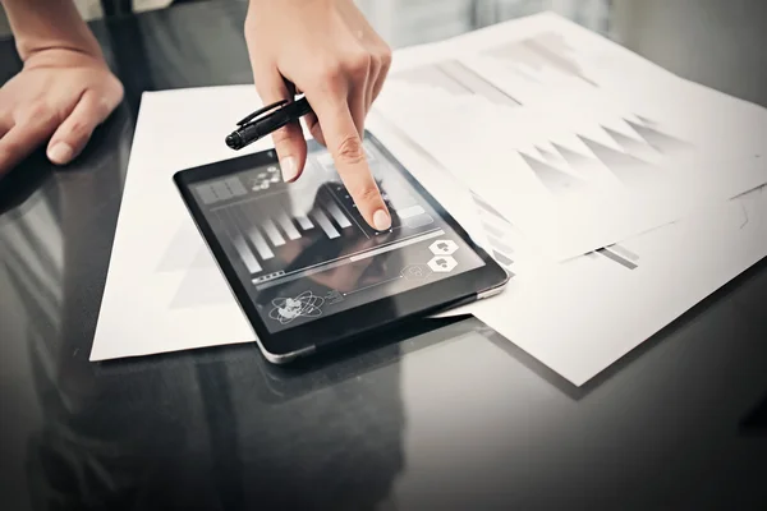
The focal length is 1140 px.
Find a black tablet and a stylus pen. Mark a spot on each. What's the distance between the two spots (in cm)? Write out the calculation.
Black tablet: at (330, 251), depth ~ 62.0 cm
Stylus pen: at (266, 122), depth ~ 66.4 cm
Difference across the image ~ 8.5 cm
Depth difference = 66.4 - 62.0 = 4.4 cm
Distance = sqrt(difference across the image**2 + depth difference**2) = sqrt(8.5**2 + 4.4**2) = 9.6 cm
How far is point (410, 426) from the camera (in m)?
0.550
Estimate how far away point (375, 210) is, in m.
0.636
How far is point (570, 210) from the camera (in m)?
0.670
